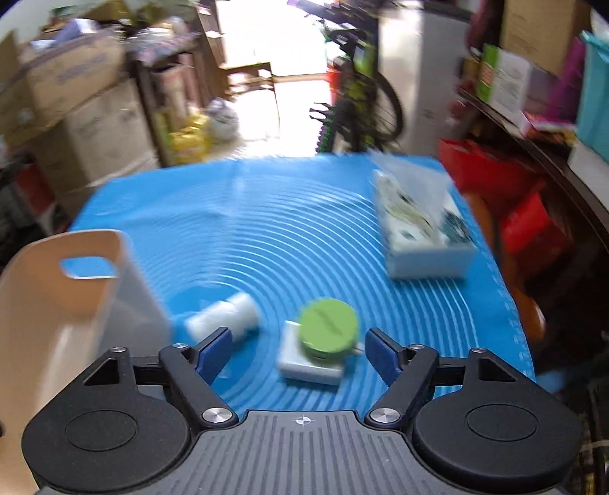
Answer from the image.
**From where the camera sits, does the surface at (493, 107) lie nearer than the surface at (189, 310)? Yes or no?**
no

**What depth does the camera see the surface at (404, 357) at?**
roughly 94 mm

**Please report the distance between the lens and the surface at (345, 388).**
roughly 220 mm

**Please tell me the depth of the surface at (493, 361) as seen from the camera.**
roughly 76 mm

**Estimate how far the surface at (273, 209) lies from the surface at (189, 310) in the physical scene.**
roughly 173 mm

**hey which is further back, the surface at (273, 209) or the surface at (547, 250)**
the surface at (547, 250)

